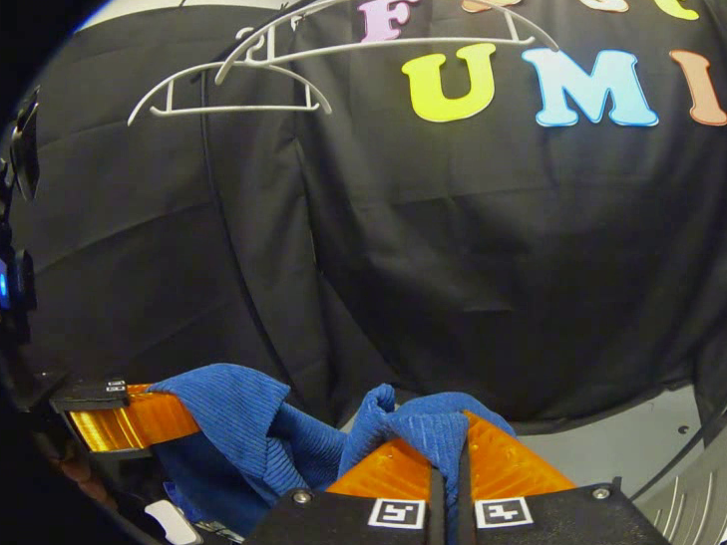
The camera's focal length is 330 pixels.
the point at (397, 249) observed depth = 0.941m
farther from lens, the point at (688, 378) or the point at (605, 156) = the point at (688, 378)
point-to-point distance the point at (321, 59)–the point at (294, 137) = 0.369m
